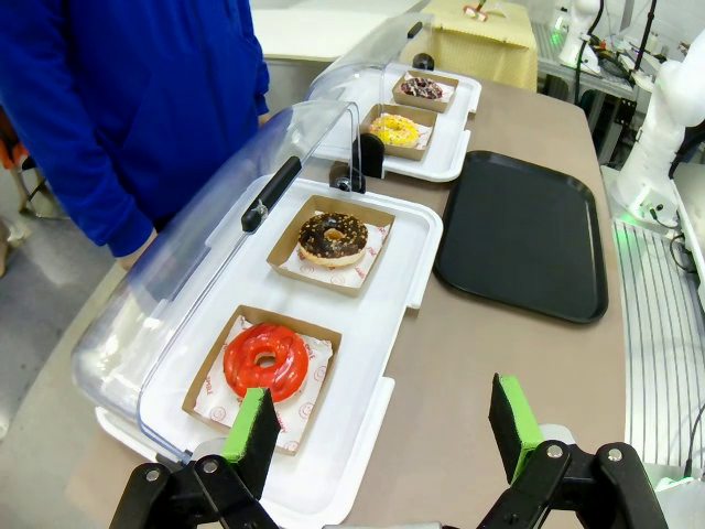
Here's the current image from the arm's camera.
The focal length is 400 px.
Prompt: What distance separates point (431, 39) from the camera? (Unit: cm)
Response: 112.7 cm

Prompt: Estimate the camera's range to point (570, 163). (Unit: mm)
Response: 716 mm

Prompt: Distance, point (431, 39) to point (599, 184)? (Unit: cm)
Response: 76.8 cm

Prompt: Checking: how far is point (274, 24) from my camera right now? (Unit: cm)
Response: 130.3 cm

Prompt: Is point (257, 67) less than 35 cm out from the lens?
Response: no

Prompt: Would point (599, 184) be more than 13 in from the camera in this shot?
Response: yes

